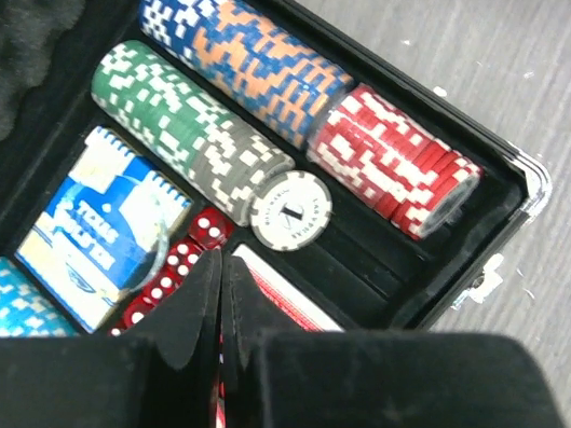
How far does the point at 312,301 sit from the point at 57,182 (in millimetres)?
147

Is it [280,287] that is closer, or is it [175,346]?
[175,346]

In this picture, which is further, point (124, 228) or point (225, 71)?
point (124, 228)

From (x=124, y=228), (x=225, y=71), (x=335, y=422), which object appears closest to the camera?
(x=335, y=422)

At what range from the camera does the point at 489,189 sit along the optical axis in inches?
8.20

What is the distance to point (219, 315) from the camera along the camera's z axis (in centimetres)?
9.3

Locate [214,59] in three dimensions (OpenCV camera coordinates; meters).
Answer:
(-0.032, -0.070, 0.207)

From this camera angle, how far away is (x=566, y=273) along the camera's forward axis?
0.226 metres

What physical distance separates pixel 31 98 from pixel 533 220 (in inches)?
9.93

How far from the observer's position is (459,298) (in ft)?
0.660

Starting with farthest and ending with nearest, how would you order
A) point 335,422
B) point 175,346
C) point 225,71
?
point 225,71
point 175,346
point 335,422

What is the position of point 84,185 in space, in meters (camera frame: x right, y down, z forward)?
(-0.105, -0.015, 0.232)

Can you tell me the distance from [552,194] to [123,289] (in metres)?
0.207

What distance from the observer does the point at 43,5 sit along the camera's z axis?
20.5cm

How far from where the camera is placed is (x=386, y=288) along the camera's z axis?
230 millimetres

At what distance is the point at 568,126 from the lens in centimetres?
22.4

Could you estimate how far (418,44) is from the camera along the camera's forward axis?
23.4 cm

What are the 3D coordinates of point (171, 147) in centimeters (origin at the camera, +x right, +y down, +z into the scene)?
(-5.3, -3.1, 21.0)

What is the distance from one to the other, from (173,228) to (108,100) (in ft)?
0.230

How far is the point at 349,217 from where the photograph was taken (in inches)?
9.06

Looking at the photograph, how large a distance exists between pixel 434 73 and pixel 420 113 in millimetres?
38

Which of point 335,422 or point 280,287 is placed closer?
point 335,422

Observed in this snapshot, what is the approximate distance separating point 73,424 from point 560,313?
0.242 m
